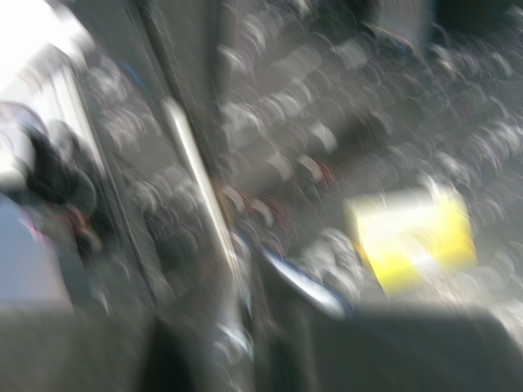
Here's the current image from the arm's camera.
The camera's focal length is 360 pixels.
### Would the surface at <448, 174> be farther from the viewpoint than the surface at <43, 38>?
nope

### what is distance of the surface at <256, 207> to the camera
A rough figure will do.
42cm

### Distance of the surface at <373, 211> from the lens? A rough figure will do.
37cm

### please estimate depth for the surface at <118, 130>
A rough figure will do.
54cm

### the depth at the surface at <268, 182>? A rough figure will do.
42cm

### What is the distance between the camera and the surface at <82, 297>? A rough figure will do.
47cm

